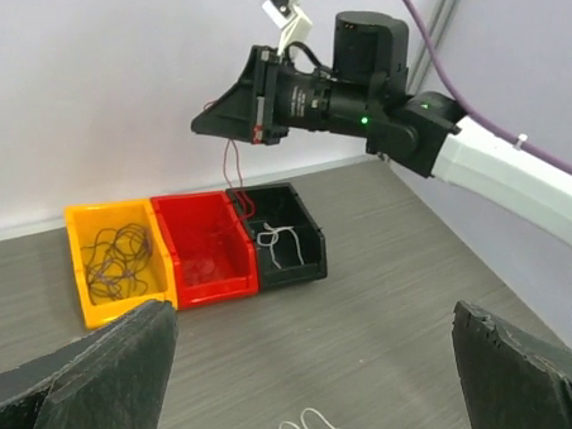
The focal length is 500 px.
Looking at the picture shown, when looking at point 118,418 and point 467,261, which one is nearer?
point 118,418

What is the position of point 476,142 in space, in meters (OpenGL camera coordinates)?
(0.171, 0.065, -0.440)

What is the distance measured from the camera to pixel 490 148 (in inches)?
17.11

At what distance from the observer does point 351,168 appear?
108.9 centimetres

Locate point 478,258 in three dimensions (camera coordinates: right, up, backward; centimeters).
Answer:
(38.3, -8.7, -95.4)

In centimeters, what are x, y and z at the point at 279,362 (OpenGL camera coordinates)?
(-0.9, -21.1, -69.6)

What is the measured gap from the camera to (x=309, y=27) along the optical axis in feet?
1.783

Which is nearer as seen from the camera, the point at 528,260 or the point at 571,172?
the point at 571,172

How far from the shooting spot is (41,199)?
80.5 centimetres

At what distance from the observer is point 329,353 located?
72.3 cm

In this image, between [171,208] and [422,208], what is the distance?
523mm

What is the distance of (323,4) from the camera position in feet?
2.761

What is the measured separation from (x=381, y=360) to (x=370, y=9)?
0.606m

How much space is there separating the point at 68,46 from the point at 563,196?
2.029ft

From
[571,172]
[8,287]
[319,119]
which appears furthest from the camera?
[8,287]

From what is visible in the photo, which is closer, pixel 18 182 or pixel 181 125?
pixel 18 182

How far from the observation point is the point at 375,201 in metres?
1.020

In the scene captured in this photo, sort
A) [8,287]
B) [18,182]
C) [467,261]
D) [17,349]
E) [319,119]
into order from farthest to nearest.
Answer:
[467,261]
[18,182]
[8,287]
[17,349]
[319,119]

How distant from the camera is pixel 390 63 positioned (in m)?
0.466

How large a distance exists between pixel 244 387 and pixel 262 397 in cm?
2.8

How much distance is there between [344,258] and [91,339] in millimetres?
784

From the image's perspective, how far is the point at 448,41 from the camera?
0.984 meters

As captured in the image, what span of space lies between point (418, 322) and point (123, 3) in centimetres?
63.5
